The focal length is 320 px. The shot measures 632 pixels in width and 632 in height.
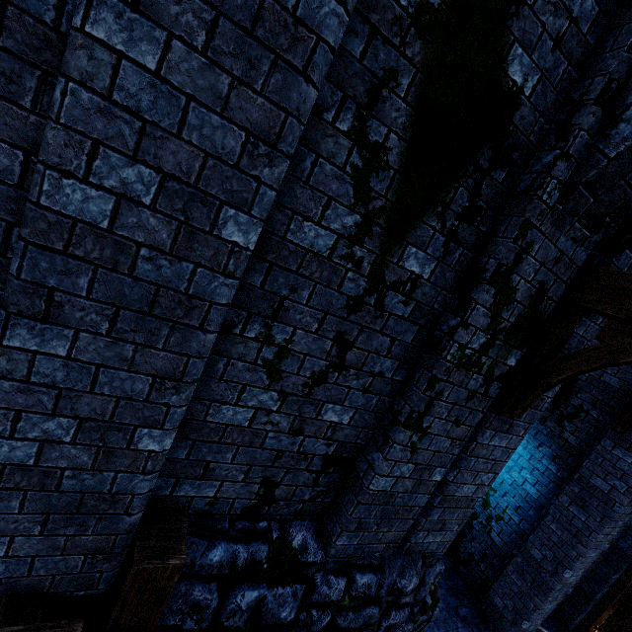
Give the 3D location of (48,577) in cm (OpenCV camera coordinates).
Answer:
(-185, 181, 219)

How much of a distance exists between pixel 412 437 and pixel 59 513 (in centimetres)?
276

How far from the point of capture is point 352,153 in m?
2.13

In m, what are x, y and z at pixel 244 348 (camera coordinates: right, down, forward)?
(-0.54, 0.24, 2.38)

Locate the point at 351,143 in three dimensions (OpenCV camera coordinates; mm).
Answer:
(233, -1147, 2104)

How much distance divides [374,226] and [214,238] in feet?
3.98

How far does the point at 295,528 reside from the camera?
3.26 metres

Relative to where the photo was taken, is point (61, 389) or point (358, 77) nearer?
point (61, 389)

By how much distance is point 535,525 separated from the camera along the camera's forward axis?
7.23 m

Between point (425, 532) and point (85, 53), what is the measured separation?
4.96 m

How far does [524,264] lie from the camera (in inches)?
105

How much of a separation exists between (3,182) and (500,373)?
154 inches

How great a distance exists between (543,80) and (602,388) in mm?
7292

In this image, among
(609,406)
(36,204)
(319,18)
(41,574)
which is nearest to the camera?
(36,204)

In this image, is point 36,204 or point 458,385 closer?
point 36,204

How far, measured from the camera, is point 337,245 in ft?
7.67

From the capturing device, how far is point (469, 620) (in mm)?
7156

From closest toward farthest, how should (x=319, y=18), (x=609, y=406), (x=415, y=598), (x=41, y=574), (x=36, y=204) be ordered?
(x=36, y=204) < (x=319, y=18) < (x=41, y=574) < (x=415, y=598) < (x=609, y=406)

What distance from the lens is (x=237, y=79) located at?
1528 mm

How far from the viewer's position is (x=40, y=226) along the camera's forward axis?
58.1 inches

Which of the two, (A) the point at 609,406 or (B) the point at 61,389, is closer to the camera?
(B) the point at 61,389

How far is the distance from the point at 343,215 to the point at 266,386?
1.46 metres

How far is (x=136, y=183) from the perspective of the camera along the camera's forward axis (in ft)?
5.06
